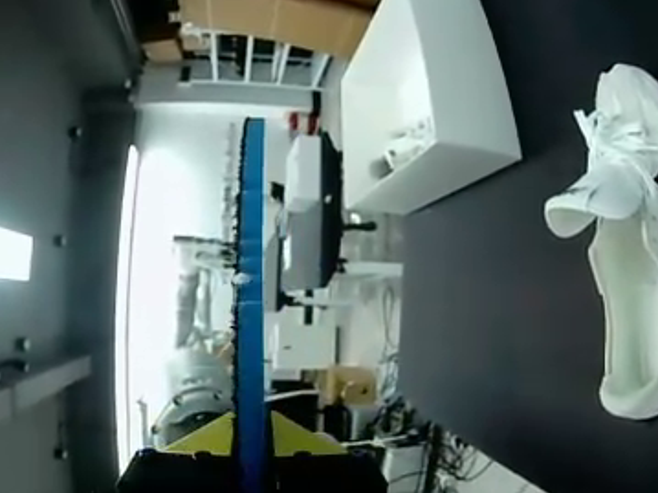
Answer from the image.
The distance from the camera to pixel (222, 55) comes out to 4.7 m.
The distance from the camera to pixel (127, 314) comes out to 4.4 m.
The distance from the camera to pixel (79, 349) comes out to 4.1 m.
The distance from the camera to pixel (303, 57) comes out to 5.1 m.
